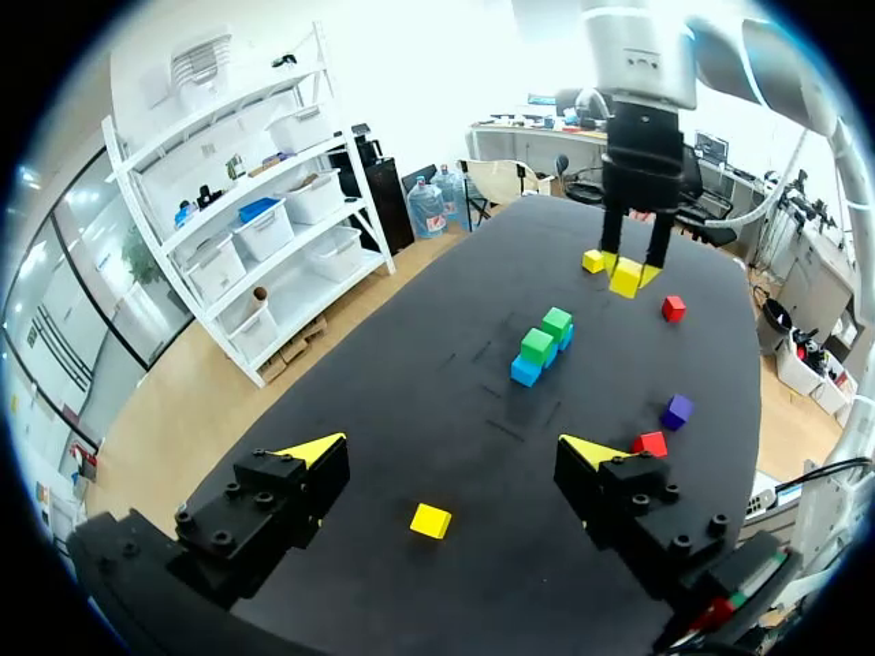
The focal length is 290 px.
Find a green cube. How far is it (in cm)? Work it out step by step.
Location: (536, 345)
Edge pixels: (529, 362), (542, 332)
Span in the image = √((542 - 529)² + (362 - 332)²) = 33 px
Real span ≈ 4.0 cm
Distance from the camera = focal length · real span / span in the image = 290 · 4.0 / 33 = 35.2 cm
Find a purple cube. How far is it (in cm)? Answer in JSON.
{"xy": [678, 410], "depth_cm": 25.8}
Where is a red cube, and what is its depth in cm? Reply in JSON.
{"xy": [673, 308], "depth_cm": 36.5}
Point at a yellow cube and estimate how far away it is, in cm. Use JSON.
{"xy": [429, 522], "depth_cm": 23.9}
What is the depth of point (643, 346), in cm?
36.5
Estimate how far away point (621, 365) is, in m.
0.352
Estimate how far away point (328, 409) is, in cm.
37.9
